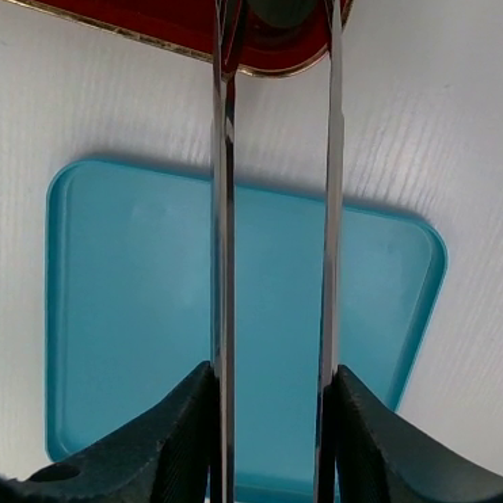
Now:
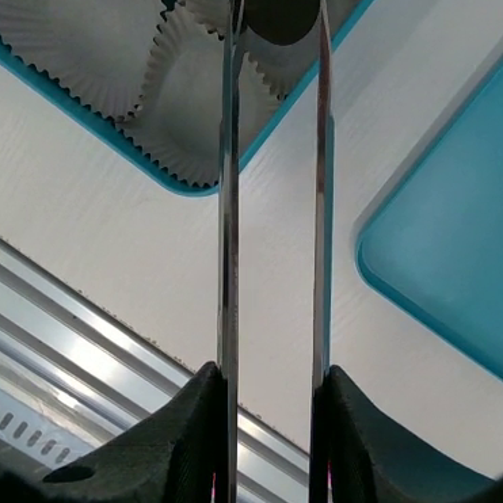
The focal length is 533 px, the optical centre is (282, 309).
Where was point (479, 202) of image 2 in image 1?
[128, 379]
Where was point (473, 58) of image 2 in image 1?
[37, 284]
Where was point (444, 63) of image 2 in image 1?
[17, 297]
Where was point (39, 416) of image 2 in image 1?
out of view
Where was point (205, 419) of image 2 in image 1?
on the gripper
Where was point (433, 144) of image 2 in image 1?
[57, 354]
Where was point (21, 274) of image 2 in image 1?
out of view
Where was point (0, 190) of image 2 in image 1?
out of view
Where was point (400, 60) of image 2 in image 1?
out of view
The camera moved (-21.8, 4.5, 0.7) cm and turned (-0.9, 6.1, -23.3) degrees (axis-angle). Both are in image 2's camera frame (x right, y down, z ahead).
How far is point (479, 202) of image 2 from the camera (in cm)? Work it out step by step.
In image 1: (128, 379)
Lens distortion: small
Corrected for the turn = (128, 379) rotated by (0.9, -6.1, 23.3) degrees = (52, 293)
Disparity in x = 52 - 479 = -427 px
Pixels from centre = 52 - 282 = -230 px
Depth = (focal length * move right - pixels from centre * move ahead) / disparity = (533 * (-21.8) - (-230) * 0.7) / (-427) = (-11619.4 - (-161)) / (-427) = -11458.4 / (-427) = 26.8 cm
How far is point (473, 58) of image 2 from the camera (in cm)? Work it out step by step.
In image 1: (37, 284)
Lens distortion: small
Corrected for the turn = (37, 284) rotated by (0.9, -6.1, 23.3) degrees = (-1, 162)
Disparity in x = -1 - 473 = -474 px
Pixels from centre = -1 - 282 = -283 px
Depth = (focal length * move right - pixels from centre * move ahead) / disparity = (533 * (-21.8) - (-283) * 0.7) / (-474) = (-11619.4 - (-198.1)) / (-474) = -11421.3 / (-474) = 24.1 cm
